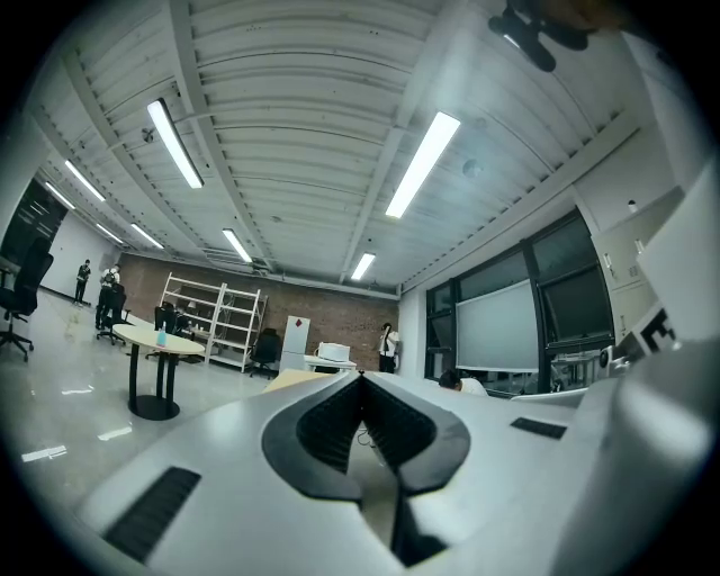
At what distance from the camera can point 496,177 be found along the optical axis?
135.6cm

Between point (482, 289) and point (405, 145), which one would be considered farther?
point (482, 289)

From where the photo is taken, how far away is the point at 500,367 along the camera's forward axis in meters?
1.956

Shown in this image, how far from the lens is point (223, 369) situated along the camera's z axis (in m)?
2.987

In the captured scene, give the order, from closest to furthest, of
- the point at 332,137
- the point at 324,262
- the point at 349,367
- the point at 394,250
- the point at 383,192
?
the point at 332,137, the point at 383,192, the point at 349,367, the point at 394,250, the point at 324,262

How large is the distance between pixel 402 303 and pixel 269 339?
3.662 metres

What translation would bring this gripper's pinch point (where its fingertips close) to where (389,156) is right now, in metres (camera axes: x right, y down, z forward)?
(0.280, -1.272, 1.210)

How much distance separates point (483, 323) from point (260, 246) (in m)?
4.459

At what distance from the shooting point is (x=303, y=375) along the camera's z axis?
1367 millimetres

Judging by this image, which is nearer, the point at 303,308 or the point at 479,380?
the point at 479,380

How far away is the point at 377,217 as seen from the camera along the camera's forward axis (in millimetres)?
2381

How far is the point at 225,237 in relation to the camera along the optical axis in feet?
10.439

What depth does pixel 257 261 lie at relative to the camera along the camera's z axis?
4.105m

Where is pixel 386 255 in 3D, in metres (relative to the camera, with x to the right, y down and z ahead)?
(0.575, -0.683, 3.430)

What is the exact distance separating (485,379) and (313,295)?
4321 millimetres

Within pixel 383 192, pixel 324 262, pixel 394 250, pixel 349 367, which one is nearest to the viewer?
pixel 383 192

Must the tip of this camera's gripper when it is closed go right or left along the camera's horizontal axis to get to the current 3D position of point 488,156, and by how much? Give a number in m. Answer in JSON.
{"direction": "right", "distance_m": 1.284}

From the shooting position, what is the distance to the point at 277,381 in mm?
1017

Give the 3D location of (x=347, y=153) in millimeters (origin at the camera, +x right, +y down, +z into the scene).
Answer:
(-117, -1390, 1467)

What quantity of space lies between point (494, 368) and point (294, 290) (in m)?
4.736

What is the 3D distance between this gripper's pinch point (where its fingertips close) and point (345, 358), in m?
2.760

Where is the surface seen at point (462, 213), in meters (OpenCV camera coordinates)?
(1.426, -1.039, 1.996)

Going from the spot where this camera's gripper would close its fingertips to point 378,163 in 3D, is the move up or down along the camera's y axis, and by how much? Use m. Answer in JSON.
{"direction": "up", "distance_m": 1.274}

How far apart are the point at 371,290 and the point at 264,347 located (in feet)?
10.157

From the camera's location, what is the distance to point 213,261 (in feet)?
12.412

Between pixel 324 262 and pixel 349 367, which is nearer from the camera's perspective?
pixel 349 367

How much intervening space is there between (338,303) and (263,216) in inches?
114.94
